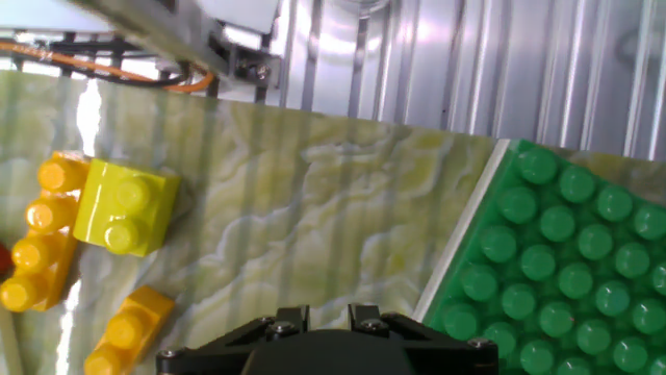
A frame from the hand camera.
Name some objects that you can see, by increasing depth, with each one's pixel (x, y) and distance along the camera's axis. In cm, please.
green building block baseplate: [554, 263]; 34.1 cm
orange toy block: [139, 318]; 35.3 cm
yellow-green toy block: [123, 209]; 35.4 cm
orange toy block: [42, 259]; 35.7 cm

